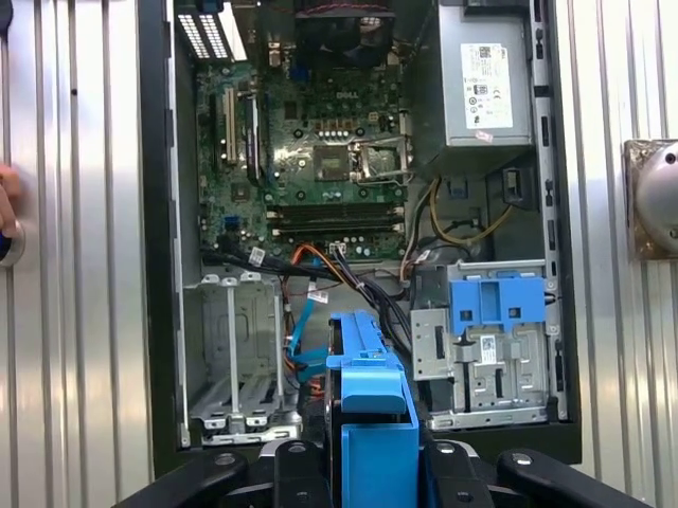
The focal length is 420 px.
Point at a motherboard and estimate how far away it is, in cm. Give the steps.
Pixel: (304, 148)
Edge pixels: (198, 149), (407, 160)
Apparent size = √((407 − 198)² + (160 − 149)²) = 209 px
Actual size ≈ 24.6 cm
Distance = focal length × actual size / apparent size = 420 × 24.6 / 209 = 49.4 cm
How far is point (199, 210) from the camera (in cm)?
48.1
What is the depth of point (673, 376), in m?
0.54
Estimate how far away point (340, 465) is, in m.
0.12
